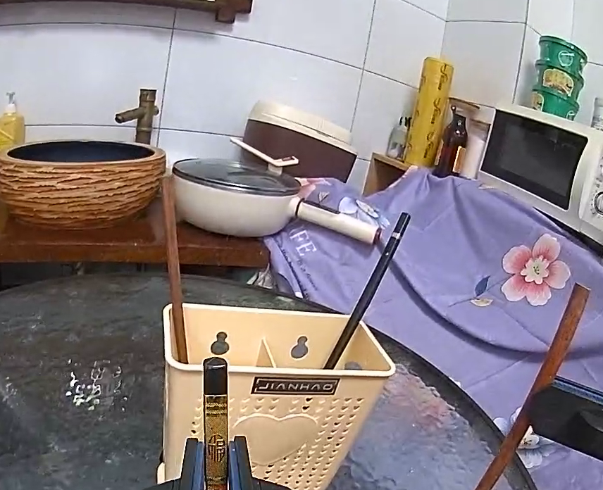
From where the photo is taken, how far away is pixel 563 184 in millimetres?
894

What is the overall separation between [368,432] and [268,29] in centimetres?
113.0

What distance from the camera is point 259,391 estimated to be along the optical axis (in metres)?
0.236

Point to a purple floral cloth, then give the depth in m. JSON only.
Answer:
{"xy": [464, 286], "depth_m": 0.911}

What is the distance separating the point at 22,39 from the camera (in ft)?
2.953

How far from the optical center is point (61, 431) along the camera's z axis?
0.318 meters

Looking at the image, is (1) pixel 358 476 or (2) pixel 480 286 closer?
(1) pixel 358 476

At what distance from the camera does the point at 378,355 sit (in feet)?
0.926

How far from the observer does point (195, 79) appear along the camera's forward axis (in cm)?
114.6

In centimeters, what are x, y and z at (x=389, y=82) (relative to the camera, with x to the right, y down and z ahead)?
(31.3, -55.7, 138.4)

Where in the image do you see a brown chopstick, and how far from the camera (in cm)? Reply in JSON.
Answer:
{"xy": [174, 281], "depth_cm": 26.7}

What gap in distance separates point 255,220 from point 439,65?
81.6 cm

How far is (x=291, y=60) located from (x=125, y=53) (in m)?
0.480

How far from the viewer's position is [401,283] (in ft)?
2.931

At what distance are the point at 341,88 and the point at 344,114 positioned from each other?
87 mm

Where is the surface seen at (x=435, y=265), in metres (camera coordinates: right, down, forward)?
(0.307, 0.037, 0.957)

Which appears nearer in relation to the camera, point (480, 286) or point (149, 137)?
point (480, 286)

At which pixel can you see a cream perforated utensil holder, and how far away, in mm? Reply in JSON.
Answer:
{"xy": [275, 407], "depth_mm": 244}

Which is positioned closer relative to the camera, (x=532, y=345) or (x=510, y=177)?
(x=532, y=345)

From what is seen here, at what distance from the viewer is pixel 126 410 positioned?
0.372m

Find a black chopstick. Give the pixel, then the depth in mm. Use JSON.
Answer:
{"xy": [367, 294], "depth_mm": 317}

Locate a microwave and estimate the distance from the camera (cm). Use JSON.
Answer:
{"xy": [563, 165], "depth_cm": 89.3}
